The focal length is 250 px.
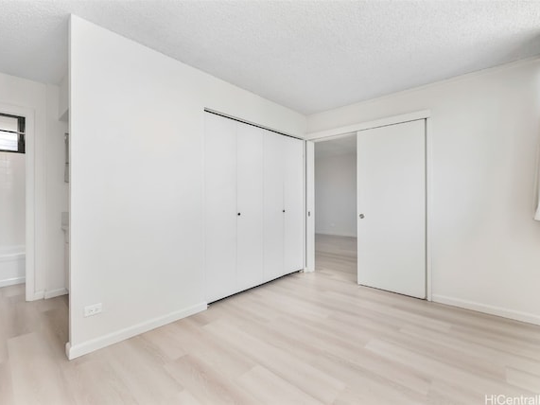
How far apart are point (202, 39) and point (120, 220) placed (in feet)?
5.43

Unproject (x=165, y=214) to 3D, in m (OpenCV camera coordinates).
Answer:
(-0.98, 0.11, 2.33)

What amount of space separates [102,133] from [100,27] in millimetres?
823

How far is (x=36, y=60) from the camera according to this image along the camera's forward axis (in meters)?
2.34

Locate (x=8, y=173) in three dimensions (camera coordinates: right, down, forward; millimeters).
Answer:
(-4022, -442, 3717)

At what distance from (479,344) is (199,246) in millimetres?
2529

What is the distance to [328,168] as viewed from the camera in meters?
8.26

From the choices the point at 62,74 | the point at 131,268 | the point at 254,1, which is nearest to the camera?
the point at 254,1

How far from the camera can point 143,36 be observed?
2048mm

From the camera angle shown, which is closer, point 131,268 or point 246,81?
point 131,268

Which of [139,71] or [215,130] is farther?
[215,130]

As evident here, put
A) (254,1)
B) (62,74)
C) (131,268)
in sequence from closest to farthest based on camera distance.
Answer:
(254,1)
(131,268)
(62,74)

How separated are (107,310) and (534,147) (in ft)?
13.2

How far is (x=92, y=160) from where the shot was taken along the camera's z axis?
1.88 m

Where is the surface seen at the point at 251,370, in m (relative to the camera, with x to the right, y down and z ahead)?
(-0.13, 1.14, 1.71)

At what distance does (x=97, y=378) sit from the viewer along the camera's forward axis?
5.18ft

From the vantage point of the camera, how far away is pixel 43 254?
9.42 feet

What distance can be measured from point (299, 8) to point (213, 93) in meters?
1.29

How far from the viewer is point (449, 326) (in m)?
2.36

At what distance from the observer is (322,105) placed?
12.0ft

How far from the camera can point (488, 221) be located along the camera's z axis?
106 inches

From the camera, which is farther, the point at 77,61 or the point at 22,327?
the point at 22,327

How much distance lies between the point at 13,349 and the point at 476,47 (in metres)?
4.54
